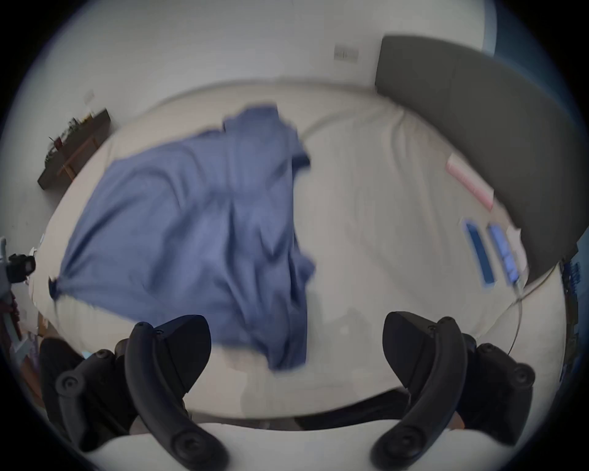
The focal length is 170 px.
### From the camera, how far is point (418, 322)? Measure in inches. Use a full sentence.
The distance from the camera to point (418, 322) is 2.5 inches.

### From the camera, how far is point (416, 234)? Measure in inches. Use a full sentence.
The distance from the camera to point (416, 234) is 9.2 inches.

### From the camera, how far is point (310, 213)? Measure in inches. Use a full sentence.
The distance from the camera to point (310, 213) is 9.7 inches.

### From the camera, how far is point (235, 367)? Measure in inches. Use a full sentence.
The distance from the camera to point (235, 367) is 5.7 inches.

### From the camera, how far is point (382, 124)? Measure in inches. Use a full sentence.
The distance from the camera to point (382, 124) is 18.0 inches.

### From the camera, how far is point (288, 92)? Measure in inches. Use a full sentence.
The distance from the camera to point (288, 92) is 24.6 inches.

